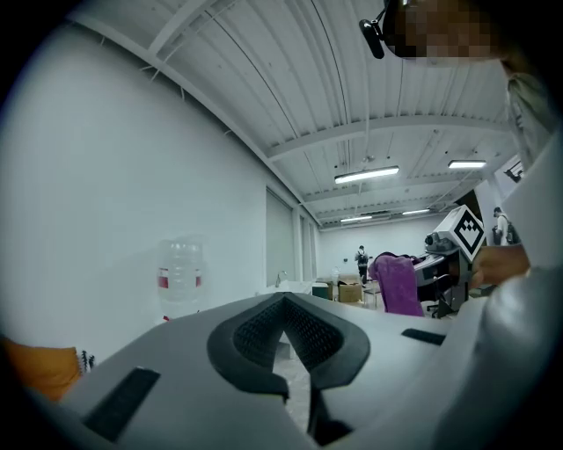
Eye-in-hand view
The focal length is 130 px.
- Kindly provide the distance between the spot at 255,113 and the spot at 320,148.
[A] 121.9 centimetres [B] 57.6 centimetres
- A
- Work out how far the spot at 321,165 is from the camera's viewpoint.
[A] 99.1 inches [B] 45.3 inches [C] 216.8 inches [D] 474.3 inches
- A
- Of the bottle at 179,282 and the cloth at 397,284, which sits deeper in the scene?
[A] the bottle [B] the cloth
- A
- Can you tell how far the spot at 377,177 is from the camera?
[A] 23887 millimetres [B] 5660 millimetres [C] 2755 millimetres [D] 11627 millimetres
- C
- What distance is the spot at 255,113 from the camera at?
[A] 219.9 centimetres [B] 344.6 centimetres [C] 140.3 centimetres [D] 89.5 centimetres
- C
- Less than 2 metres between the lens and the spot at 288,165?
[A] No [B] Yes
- A
